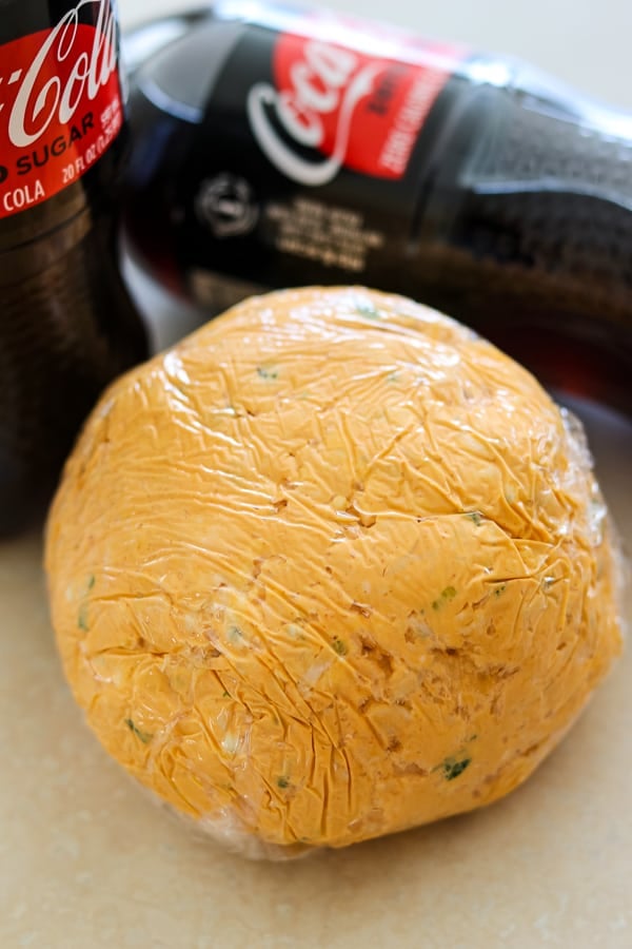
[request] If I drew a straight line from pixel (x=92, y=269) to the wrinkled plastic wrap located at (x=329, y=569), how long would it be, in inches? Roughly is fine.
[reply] My estimate is 4 inches.
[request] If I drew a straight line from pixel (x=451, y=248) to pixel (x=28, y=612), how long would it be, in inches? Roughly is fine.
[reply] My estimate is 6 inches.
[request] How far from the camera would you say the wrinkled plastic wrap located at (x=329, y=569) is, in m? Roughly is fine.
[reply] 0.32 metres or so.
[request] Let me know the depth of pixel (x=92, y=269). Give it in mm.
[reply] Its depth is about 386 millimetres.
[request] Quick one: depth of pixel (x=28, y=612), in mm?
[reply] It's 401 millimetres away.
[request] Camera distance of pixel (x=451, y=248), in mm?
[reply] About 410 millimetres from the camera.
